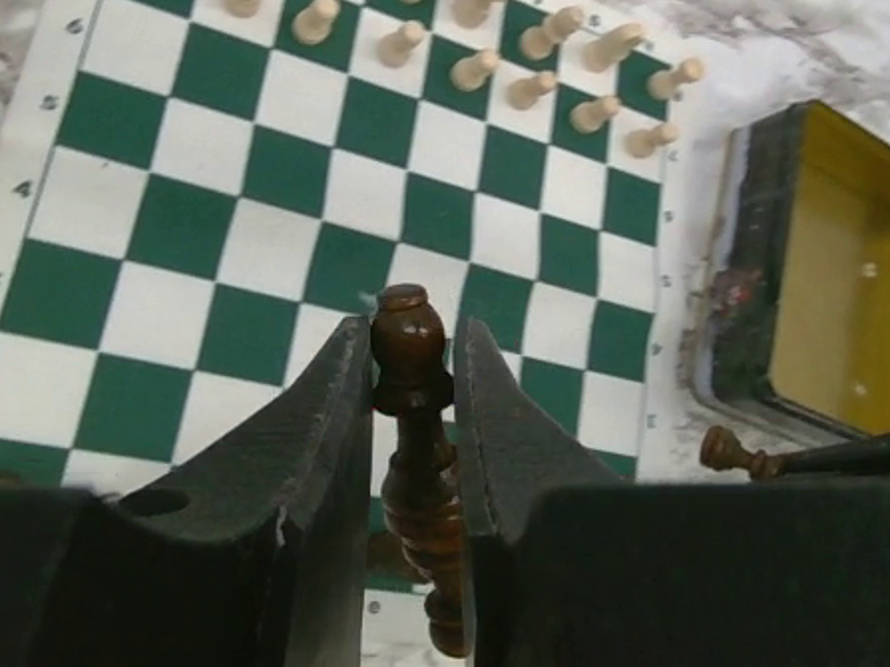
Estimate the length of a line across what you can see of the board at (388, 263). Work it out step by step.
Physical span ≈ 33.3 cm
Edges: (0, 136), (675, 357)
Span in the image = √((675 − 0)² + (357 − 136)²) = 710 px
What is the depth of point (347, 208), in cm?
38.8
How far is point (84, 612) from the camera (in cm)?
3.6
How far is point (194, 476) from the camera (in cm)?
8.1
